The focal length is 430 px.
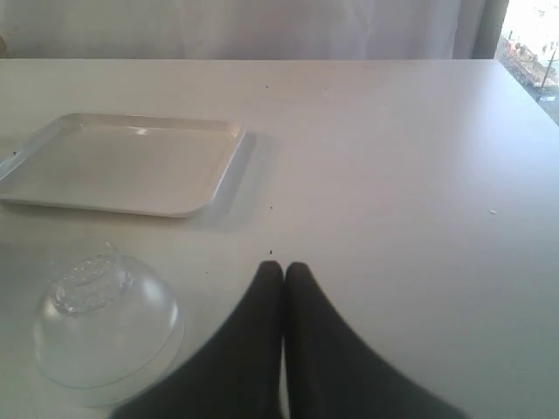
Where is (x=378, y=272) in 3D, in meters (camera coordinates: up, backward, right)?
(-0.062, -0.324, 0.075)

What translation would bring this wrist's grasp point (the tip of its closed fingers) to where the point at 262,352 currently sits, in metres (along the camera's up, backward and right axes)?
(0.006, 0.046, -0.004)

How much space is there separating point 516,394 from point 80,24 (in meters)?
0.761

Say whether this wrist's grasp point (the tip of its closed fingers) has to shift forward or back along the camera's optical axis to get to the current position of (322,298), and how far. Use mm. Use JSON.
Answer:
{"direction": "back", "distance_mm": 24}

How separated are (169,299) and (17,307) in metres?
0.115

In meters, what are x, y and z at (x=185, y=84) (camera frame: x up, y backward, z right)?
(0.155, -0.627, -0.135)

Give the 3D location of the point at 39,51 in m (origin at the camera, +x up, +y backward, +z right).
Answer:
(0.240, -0.747, -0.410)

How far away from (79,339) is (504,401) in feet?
0.787

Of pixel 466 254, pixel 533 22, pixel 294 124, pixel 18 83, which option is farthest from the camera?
pixel 533 22

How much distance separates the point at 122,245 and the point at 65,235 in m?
0.055

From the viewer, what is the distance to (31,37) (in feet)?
2.412

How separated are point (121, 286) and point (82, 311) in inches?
0.94

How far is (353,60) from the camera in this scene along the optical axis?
678 mm

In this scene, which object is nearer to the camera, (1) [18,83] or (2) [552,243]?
(2) [552,243]

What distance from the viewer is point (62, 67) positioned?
0.699 meters

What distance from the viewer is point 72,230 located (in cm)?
37.6

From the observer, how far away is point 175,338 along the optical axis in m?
0.276

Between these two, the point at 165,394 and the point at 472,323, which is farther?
the point at 472,323

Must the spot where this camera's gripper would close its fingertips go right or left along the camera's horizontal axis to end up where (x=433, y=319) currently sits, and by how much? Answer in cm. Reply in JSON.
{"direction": "right", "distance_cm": 10.2}

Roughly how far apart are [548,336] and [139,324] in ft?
0.835

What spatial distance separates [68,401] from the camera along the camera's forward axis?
252 mm

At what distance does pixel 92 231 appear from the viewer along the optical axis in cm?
37.3

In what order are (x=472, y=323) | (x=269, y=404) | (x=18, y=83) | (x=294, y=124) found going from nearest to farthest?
(x=269, y=404), (x=472, y=323), (x=294, y=124), (x=18, y=83)

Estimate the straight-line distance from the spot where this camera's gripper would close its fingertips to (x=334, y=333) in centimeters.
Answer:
4.0

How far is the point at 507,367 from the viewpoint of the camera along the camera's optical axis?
261 mm

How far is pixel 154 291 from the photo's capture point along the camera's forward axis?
10.80 inches

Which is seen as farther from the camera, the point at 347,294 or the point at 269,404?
the point at 347,294
